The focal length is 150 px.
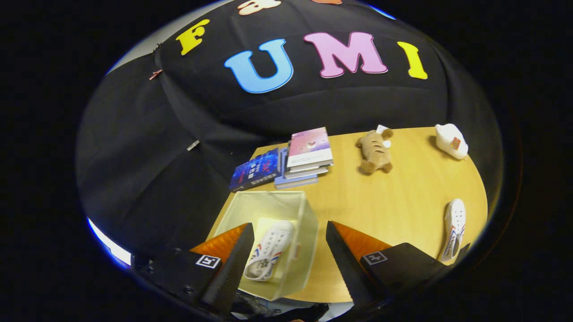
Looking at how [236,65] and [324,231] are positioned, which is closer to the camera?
[324,231]

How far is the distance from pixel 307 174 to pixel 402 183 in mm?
343

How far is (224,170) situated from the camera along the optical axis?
1067 millimetres

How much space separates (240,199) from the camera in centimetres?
38.7

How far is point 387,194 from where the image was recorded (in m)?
0.38

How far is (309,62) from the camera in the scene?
19.74 inches

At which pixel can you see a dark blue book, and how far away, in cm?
[256,171], 63.1 cm

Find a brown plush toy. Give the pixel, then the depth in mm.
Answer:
(375, 152), 457 mm

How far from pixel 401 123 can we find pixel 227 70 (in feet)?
3.32

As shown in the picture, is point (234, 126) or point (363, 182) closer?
point (363, 182)

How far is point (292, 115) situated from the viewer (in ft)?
2.44

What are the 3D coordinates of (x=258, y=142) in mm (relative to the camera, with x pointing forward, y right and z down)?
(958, -214, -187)

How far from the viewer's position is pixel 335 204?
437 mm

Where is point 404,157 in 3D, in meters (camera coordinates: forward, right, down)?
(0.466, 0.461, -0.045)

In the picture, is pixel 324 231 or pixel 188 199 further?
pixel 188 199

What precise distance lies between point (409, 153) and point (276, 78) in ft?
2.36

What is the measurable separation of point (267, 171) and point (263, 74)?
541 mm

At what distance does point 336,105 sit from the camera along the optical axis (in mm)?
654

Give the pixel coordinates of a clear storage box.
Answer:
(309, 223)

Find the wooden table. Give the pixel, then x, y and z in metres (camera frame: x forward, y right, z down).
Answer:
(394,201), at (0.353, 0.314, 0.122)

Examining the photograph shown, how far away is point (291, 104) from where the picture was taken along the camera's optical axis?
0.69 m
